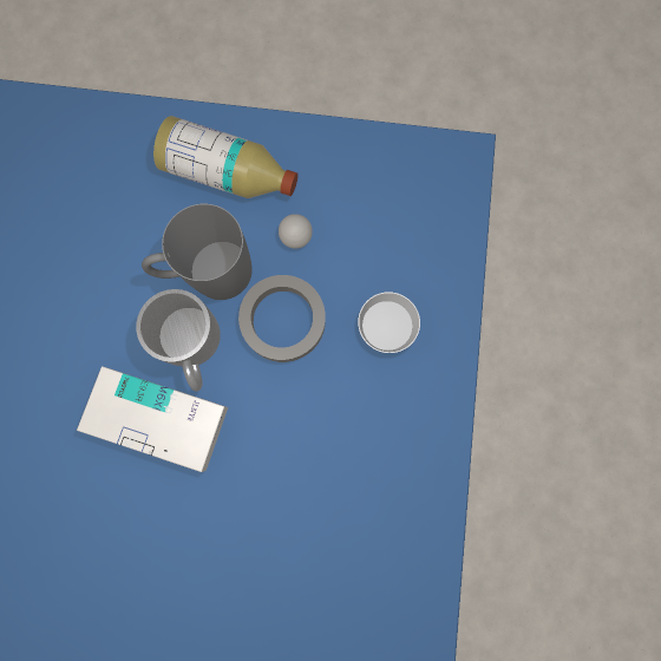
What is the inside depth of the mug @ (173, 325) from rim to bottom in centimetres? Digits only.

6.9

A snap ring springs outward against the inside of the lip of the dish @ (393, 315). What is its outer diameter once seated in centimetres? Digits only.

7.3

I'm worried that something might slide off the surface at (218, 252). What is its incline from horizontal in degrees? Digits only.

0

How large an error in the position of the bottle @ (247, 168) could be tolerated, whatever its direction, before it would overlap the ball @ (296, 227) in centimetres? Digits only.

2.3

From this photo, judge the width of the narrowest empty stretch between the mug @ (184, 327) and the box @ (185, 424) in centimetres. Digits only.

0.9

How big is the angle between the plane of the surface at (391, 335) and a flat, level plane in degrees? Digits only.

0

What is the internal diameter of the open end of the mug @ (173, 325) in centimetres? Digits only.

7.3

